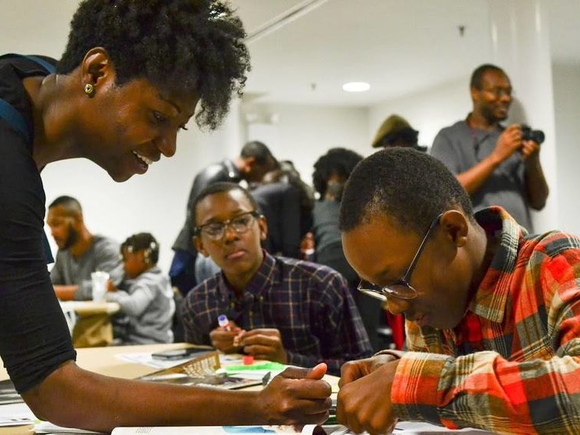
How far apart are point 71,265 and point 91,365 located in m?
2.64

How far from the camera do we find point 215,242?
2284 millimetres

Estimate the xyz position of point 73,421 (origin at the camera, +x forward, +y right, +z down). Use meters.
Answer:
(1.11, -0.34, 0.32)

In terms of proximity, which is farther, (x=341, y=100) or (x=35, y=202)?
(x=341, y=100)

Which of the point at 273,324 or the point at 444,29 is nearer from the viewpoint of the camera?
the point at 273,324

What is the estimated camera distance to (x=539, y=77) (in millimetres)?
3154

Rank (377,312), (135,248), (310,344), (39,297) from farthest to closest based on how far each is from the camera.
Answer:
(135,248), (377,312), (310,344), (39,297)

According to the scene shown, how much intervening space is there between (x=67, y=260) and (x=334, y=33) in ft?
7.95

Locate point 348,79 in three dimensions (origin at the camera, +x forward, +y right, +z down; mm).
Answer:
(6576, 545, -1284)

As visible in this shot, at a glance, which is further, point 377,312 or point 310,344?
point 377,312

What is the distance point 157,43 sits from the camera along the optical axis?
1.19m

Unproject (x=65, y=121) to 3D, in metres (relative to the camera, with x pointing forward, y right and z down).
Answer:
(1.20, -0.38, -0.16)

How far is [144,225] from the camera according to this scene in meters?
7.41

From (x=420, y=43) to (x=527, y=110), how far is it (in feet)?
7.96

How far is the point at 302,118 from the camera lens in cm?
792

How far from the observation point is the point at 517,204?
280cm

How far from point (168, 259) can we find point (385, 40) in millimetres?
3582

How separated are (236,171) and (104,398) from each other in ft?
10.7

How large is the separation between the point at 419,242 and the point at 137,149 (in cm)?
50

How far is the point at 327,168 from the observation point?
12.0 ft

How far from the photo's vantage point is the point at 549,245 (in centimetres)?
115

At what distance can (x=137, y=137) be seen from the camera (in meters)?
1.18

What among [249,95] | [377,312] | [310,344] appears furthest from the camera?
[249,95]
